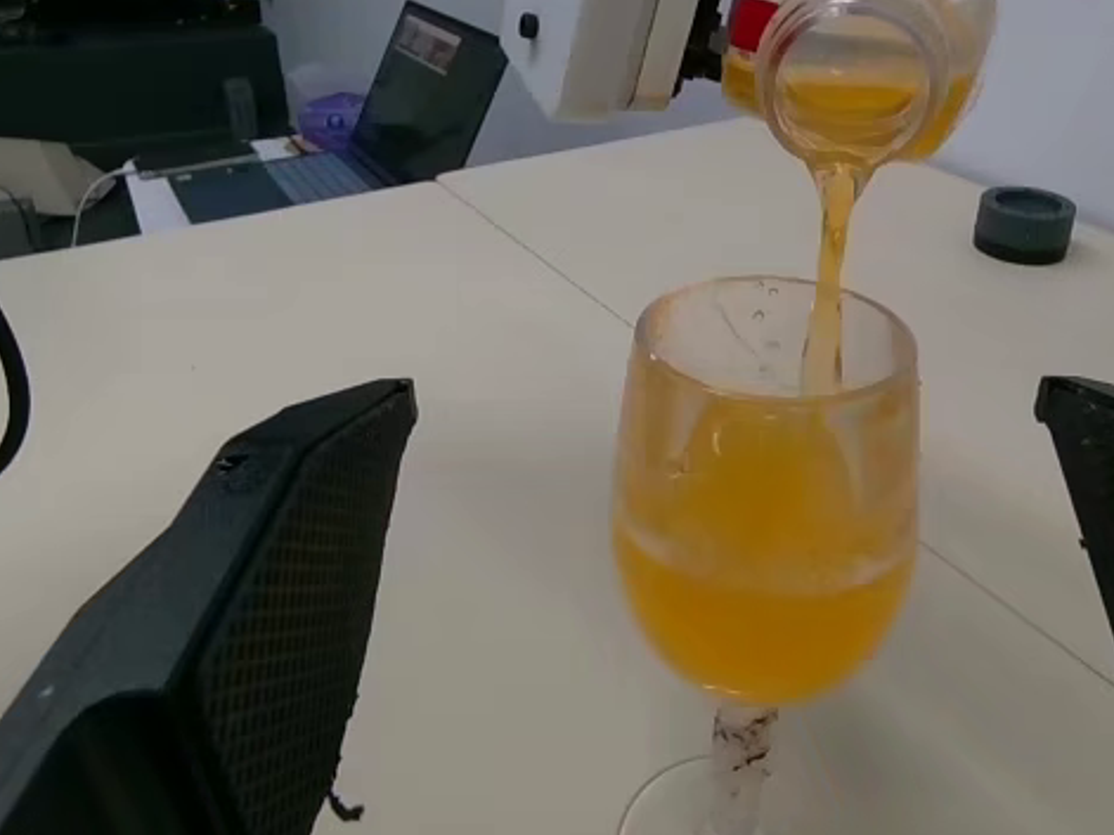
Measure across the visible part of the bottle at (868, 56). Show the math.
Real span ≈ 5.5 cm
Endpoints: (733, 0), (971, 100)
Span in the image = √((971 - 733)² + (100 - 0)²) = 258 px
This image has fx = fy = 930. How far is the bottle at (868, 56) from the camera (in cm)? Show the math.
Distance = focal length · real span / span in the image = 930 · 5.5 / 258 = 19.8 cm
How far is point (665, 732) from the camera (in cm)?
29.7
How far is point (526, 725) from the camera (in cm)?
29.8
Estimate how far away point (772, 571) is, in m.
0.185
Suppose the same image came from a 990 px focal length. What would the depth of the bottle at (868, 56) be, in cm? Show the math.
Distance = focal length · real span / span in the image = 990 · 5.5 / 258 = 21.1 cm
